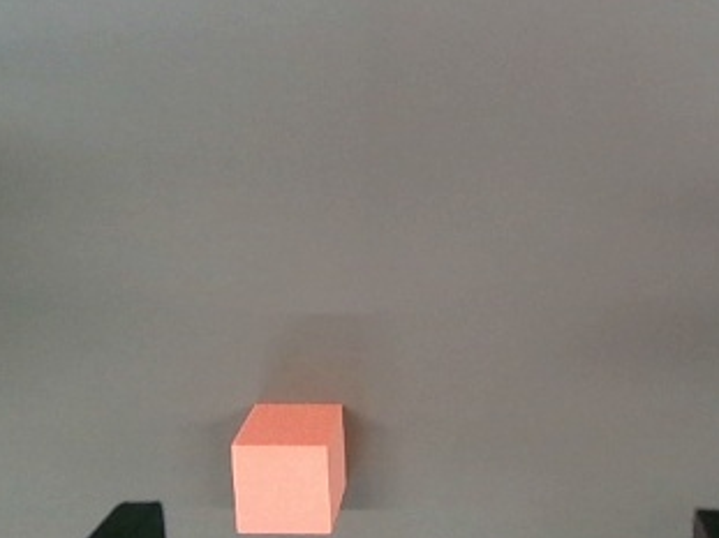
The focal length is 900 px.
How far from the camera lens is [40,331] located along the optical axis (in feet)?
2.092

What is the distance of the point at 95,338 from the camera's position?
63.4 centimetres

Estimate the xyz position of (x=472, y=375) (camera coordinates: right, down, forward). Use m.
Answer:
(0.077, 0.071, 0.607)

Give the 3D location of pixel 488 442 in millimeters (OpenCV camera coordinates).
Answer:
(90, 119, 621)

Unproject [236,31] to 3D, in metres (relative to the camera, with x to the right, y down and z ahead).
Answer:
(-0.074, -0.147, 0.557)

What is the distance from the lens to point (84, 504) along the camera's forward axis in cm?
67.6

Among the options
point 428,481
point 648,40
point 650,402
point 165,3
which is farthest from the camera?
point 428,481

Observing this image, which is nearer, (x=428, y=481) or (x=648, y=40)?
(x=648, y=40)

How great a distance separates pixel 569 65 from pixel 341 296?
0.694ft

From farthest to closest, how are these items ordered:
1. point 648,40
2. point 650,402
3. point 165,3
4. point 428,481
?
point 428,481
point 650,402
point 165,3
point 648,40

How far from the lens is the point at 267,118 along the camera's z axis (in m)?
0.571

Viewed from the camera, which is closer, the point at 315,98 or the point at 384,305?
the point at 315,98

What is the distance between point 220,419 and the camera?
641mm

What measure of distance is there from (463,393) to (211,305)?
0.583ft

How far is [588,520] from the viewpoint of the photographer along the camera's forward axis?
630 millimetres

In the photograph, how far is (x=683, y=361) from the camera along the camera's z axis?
584mm

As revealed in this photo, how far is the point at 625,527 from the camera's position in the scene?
628 mm

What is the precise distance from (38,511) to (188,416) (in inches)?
5.28

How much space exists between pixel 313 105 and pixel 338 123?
0.019 m

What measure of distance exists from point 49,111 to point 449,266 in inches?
10.64

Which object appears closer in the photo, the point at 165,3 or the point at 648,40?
the point at 648,40

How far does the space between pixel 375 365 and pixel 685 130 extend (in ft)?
0.841

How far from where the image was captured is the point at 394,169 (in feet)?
1.871
